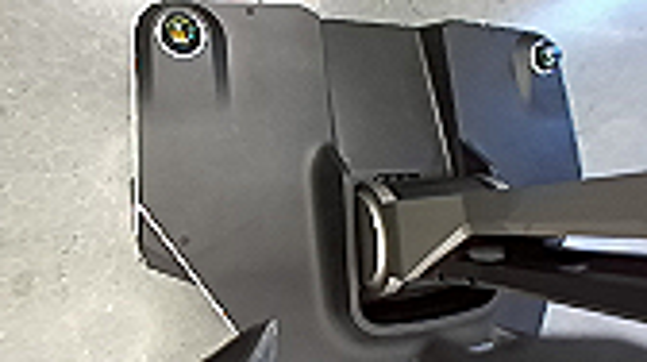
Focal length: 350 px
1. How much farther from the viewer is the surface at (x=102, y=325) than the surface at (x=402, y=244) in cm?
about 30.8 cm
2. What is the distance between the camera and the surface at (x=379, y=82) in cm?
about 52.0 cm
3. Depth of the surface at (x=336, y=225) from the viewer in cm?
about 39.2 cm
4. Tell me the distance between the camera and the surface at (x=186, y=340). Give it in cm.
about 68.5 cm
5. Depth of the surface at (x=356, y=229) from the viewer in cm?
about 38.5 cm
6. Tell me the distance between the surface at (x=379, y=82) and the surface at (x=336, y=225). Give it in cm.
about 24.4 cm
